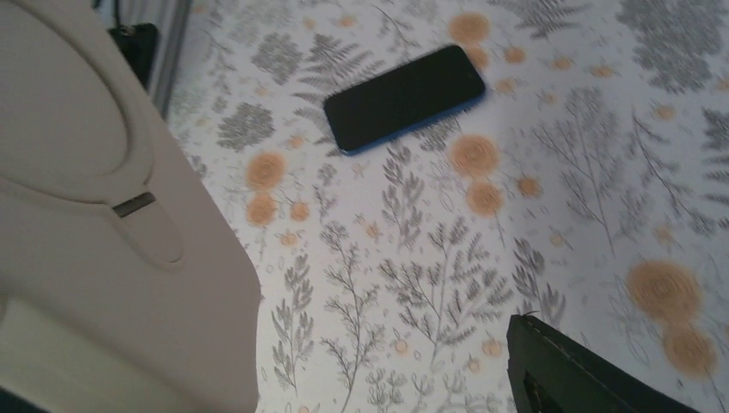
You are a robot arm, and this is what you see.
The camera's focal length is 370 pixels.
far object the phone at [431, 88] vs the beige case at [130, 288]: the phone
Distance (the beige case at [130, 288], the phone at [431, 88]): 32.5 centimetres
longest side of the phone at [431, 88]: 14.7 centimetres
